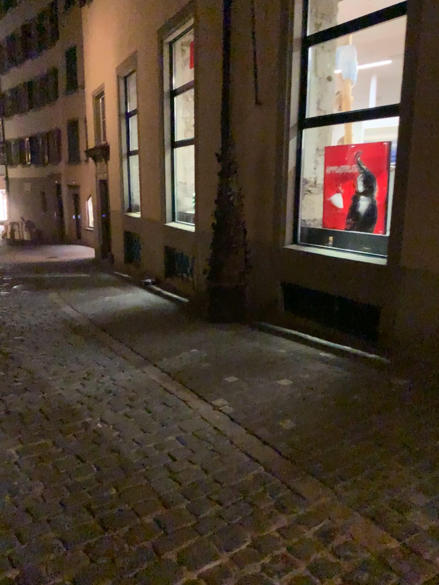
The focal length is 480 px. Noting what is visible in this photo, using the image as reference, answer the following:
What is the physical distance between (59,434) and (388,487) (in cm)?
192

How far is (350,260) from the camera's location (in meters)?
4.77

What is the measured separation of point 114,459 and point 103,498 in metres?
0.38

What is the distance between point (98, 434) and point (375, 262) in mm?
2953

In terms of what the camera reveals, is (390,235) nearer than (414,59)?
No

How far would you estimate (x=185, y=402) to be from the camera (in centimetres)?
356

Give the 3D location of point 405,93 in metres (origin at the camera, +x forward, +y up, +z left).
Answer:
(4.06, 1.62, -1.56)

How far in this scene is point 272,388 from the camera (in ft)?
12.2

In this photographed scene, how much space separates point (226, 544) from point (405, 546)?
0.75 meters

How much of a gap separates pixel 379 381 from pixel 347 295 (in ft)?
4.22

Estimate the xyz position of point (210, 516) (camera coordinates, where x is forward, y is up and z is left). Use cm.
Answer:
(222, -106, 4)

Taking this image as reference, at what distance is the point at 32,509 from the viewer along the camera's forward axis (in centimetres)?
221

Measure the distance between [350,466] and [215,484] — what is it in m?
0.74

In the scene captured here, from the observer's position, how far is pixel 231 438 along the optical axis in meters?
2.97

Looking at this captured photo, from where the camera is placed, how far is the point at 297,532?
212 centimetres

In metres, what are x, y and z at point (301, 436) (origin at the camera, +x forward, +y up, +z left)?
(2.96, -0.92, -0.51)

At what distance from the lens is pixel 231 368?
4195mm

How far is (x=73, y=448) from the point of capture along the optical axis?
2807mm

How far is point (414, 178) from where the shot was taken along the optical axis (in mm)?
4047
